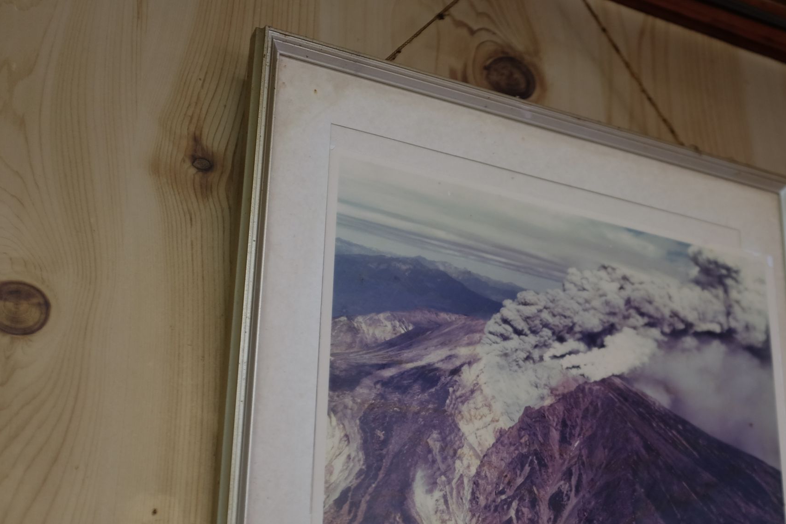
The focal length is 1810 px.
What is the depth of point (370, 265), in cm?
124.6
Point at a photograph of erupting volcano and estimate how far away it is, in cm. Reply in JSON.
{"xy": [549, 391], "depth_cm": 127.8}
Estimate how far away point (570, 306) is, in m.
1.317
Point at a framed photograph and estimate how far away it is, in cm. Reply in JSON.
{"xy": [513, 367], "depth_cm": 127.2}
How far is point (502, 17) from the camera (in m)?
1.416
